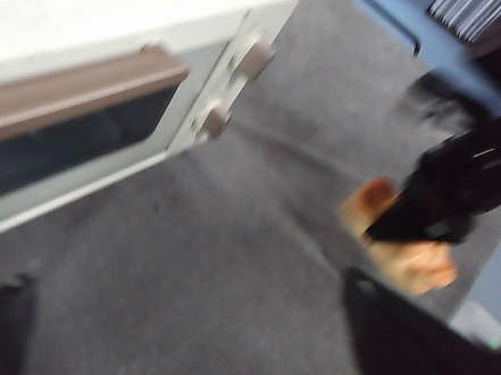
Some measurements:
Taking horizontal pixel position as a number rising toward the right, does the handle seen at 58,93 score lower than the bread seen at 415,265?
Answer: yes
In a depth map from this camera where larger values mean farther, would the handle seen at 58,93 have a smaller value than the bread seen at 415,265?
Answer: yes
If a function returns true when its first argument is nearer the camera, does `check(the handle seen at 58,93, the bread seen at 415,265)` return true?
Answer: yes
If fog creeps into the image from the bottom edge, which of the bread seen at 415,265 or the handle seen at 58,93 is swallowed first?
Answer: the bread
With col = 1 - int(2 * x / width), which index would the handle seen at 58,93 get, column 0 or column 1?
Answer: column 1
